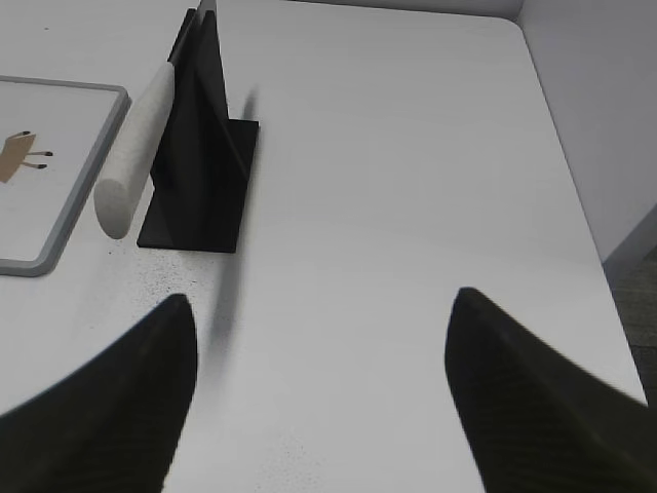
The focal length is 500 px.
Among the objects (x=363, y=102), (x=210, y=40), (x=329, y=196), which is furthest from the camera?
(x=363, y=102)

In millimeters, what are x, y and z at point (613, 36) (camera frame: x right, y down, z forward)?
(242, -163, 434)

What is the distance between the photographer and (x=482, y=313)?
104 mm

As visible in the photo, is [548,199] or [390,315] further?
[548,199]

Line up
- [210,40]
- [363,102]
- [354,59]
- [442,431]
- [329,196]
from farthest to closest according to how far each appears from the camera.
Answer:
1. [354,59]
2. [363,102]
3. [329,196]
4. [210,40]
5. [442,431]

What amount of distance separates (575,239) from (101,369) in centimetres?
42.9

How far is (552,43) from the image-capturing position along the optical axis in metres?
0.544

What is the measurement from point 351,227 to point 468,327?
0.320 m

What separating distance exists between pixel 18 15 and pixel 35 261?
0.358m

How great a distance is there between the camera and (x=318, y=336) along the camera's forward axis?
36.8cm

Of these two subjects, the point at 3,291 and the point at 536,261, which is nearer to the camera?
the point at 3,291

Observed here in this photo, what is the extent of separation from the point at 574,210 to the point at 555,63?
0.177 m

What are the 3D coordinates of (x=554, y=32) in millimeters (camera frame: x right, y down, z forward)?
(239, -208, 541)

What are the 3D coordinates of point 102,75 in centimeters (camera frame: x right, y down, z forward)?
(-23.7, -15.7, 52.6)

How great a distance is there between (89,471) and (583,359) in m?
0.375

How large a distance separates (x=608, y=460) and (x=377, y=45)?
22.66 inches

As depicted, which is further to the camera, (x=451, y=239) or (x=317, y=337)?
(x=451, y=239)

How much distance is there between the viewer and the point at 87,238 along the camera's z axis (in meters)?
0.409

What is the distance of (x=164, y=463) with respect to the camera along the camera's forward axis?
0.097 m

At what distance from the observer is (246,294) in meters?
0.385

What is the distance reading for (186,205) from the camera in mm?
368

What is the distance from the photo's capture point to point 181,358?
108mm

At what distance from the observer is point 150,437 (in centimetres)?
9.1
